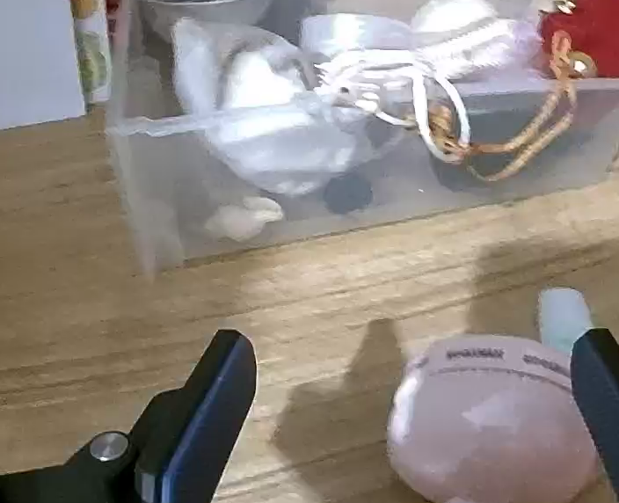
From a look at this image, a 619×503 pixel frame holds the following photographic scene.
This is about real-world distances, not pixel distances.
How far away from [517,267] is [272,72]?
138 mm

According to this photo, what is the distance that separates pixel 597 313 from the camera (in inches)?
8.47

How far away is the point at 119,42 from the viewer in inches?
8.20

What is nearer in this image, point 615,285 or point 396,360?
point 396,360

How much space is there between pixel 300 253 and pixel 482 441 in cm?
13.0

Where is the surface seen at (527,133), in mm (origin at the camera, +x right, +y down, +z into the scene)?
(98, -53, 225)

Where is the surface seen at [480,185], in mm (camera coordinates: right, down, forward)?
(81, -31, 246)

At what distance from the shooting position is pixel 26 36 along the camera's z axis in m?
0.259

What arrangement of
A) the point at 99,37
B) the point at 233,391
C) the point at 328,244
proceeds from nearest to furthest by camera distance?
the point at 233,391 → the point at 328,244 → the point at 99,37

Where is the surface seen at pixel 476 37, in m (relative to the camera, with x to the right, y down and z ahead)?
(0.066, -0.087, 0.200)

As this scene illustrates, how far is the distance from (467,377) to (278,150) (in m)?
0.105

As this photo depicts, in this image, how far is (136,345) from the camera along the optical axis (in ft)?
0.666

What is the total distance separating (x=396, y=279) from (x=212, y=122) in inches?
4.06

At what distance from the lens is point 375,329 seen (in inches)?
8.31

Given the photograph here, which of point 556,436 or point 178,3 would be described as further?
point 178,3

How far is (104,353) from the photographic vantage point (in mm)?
200

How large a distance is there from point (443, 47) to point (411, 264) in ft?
0.311

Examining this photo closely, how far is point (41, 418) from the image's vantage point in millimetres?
179

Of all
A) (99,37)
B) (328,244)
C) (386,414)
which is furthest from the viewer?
(99,37)

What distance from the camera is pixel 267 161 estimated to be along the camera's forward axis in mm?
197

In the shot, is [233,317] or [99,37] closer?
[233,317]

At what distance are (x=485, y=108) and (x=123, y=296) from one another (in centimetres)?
16.9

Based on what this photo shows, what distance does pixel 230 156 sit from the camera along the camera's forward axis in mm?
190
